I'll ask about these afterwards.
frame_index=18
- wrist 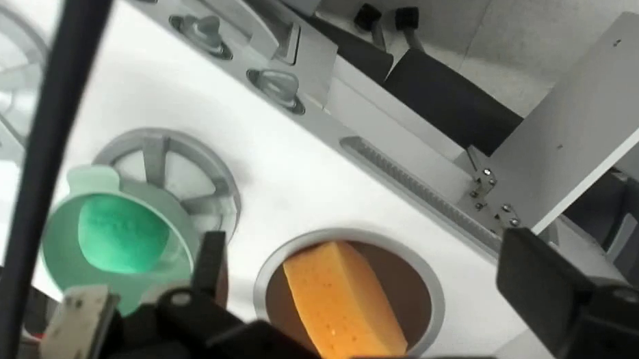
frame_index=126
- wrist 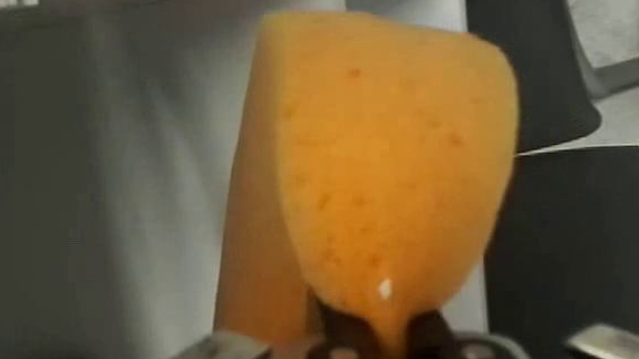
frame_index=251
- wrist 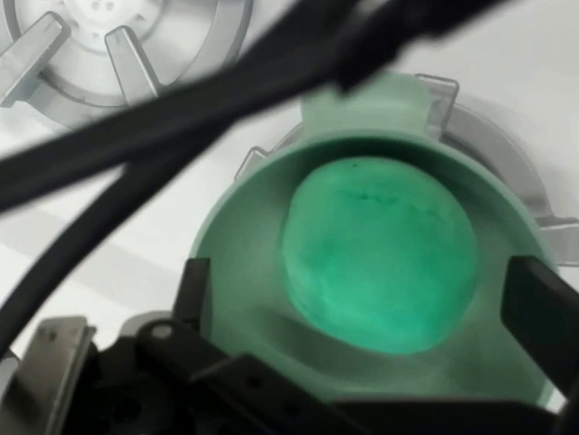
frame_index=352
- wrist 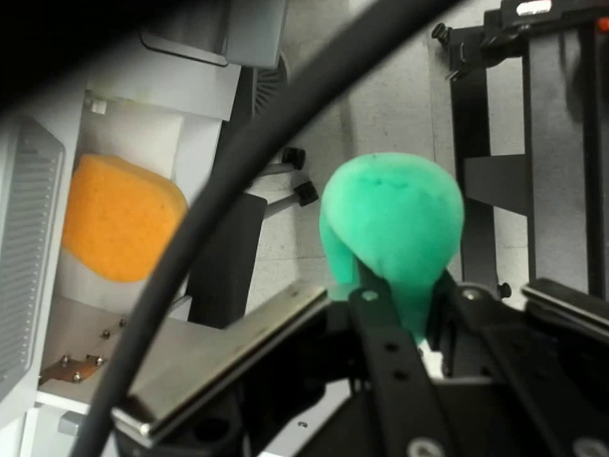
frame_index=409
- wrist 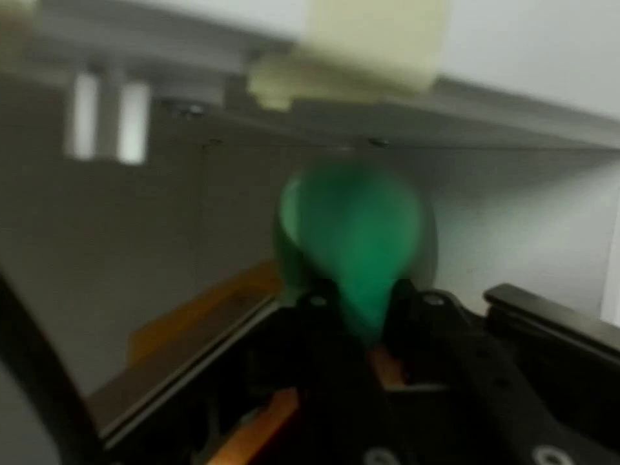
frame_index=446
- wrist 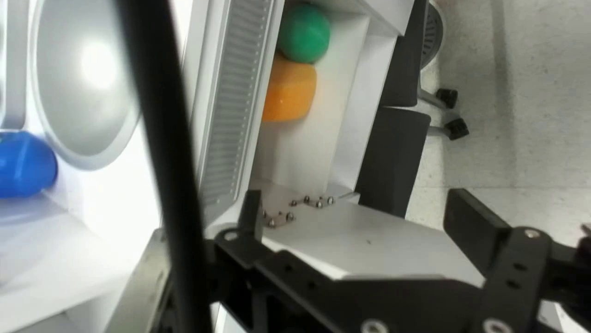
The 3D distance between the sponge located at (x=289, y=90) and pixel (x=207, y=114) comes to two hundred twenty-three millimetres.
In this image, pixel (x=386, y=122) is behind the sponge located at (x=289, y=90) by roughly one hundred thirty-five millimetres.
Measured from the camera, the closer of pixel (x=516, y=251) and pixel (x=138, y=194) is pixel (x=516, y=251).
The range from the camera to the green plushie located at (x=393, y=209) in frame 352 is one hundred forty-two millimetres.
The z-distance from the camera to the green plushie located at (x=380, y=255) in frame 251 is one hundred fifty-five millimetres.
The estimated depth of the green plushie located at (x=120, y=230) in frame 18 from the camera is three hundred twenty-six millimetres.
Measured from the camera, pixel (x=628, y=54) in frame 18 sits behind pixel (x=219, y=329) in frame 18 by four hundred forty-one millimetres.
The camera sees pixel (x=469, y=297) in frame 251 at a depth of one hundred sixty-six millimetres.
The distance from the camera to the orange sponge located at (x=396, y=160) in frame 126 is one hundred forty-eight millimetres.
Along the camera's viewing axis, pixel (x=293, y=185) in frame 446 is four hundred sixty millimetres out.
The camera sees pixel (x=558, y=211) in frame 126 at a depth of four hundred thirty-two millimetres.
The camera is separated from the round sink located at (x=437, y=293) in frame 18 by four hundred twenty-five millimetres.
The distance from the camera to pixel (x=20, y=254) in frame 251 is two hundred seventy-seven millimetres.
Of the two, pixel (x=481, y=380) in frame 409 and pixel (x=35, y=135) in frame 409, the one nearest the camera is pixel (x=481, y=380) in frame 409.
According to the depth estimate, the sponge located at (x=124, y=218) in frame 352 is four hundred seventy-four millimetres from the camera.
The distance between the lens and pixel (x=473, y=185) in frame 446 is nine hundred twenty-three millimetres.
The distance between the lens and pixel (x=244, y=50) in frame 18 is four hundred twenty millimetres.
